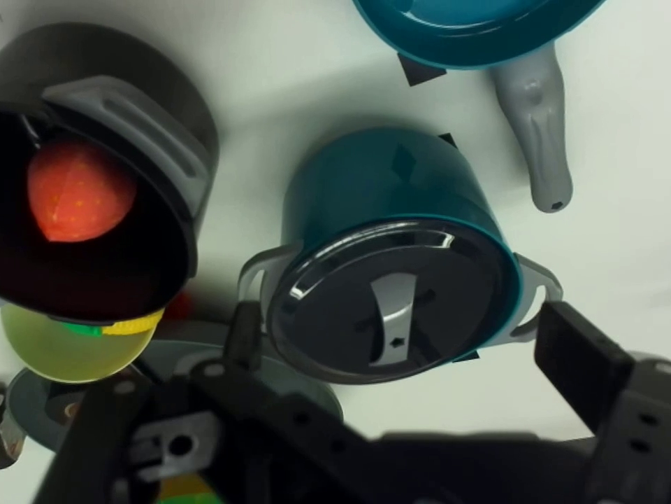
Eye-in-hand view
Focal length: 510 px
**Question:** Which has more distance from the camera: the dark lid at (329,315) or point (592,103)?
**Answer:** Point (592,103).

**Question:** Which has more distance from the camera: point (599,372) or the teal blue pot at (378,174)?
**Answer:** The teal blue pot at (378,174).

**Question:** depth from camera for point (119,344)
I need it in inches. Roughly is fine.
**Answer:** About 10 in.

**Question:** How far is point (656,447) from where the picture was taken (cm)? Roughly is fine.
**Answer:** About 9 cm.

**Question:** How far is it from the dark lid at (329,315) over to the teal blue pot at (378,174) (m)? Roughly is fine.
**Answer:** About 0.07 m.

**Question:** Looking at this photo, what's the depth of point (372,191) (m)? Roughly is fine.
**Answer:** About 0.22 m.

